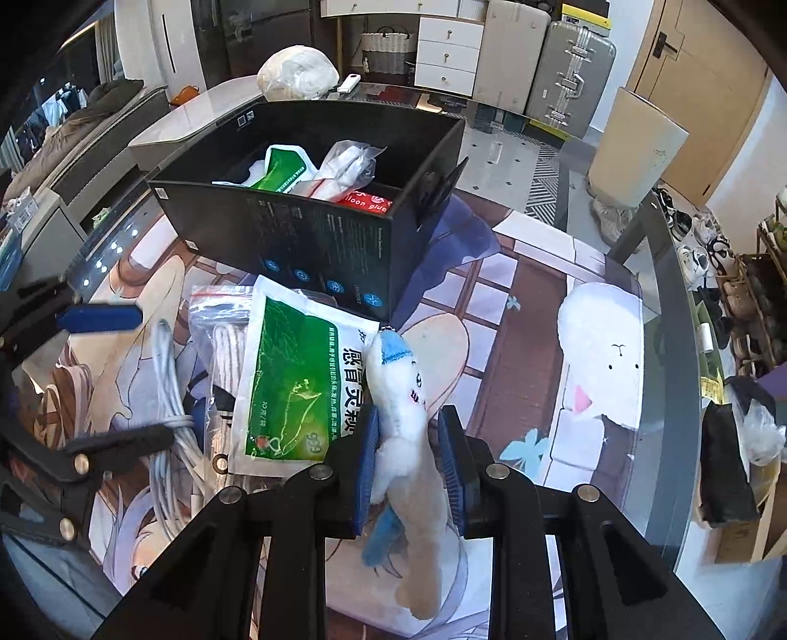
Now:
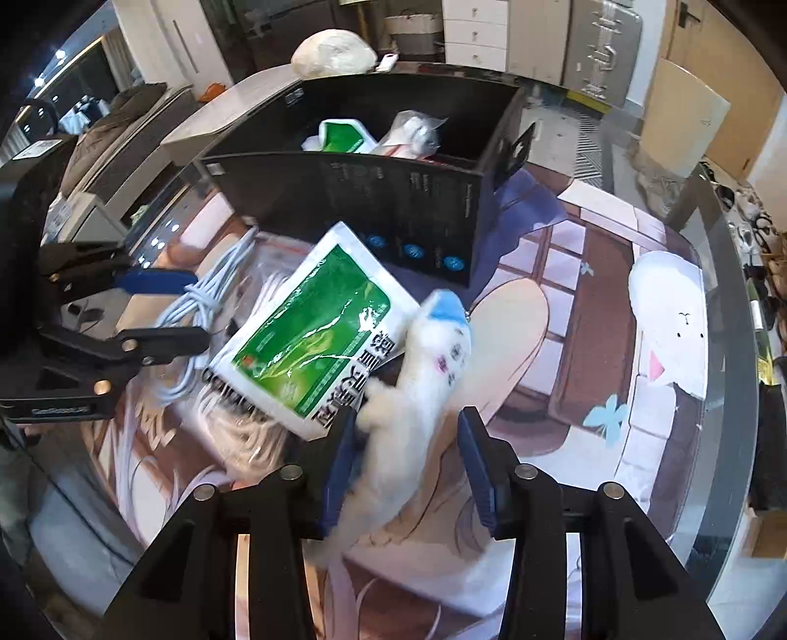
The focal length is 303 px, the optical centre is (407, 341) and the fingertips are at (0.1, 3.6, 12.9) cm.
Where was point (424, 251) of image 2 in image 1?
[344, 288]
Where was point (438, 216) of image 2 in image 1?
[354, 256]
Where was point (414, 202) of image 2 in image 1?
[332, 241]
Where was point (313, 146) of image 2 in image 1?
[258, 171]
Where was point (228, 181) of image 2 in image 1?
[172, 206]
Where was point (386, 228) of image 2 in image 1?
[309, 264]
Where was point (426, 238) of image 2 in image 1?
[345, 275]
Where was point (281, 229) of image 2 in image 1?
[219, 256]
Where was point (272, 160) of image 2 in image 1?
[208, 192]
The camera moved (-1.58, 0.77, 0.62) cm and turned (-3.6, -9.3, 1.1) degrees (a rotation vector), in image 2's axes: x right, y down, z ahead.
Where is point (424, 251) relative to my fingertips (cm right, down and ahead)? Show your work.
In image 1: (344, 288)
Lens distortion: small
Without the rotation = (344, 288) rotated by (3.6, 9.3, -1.1) degrees = (392, 270)
Parallax in x = 392 - 424 = -32 px
Pixels from centre = 392 - 407 = -15 px
Depth = (focal length × move right - pixels from centre × move ahead) / parallax = (303 × (-1.58) - (-15) × 0.62) / (-32) = (-478.74 - (-9.3)) / (-32) = -469.44 / (-32) = 14.7 cm
Right of the camera = (x - centre x) × depth / focal length = (424 - 407) × 14.7 / 303 = 0.8 cm
Down from the camera = (y - centre y) × depth / focal length = (251 - 341) × 14.7 / 303 = -4.4 cm
Offset = (right, down, depth) - fingertips = (0.8, -4.4, 14.7) - (0.1, 3.6, 12.9) = (0.7, -8.0, 1.8) cm
Would closing now pinch that exact spot? no
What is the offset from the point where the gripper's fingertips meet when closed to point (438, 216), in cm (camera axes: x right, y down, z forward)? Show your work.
In image 1: (354, 256)
Lens distortion: too large to triangulate
Depth ≈ 11.7 cm
Right of the camera ≈ 1.3 cm
Down from the camera ≈ -5.1 cm
Offset = (right, down, depth) - fingertips = (1.3, -5.1, 11.7) - (0.1, 3.6, 12.9) = (1.2, -8.7, -1.2) cm
Would closing now pinch that exact spot? no
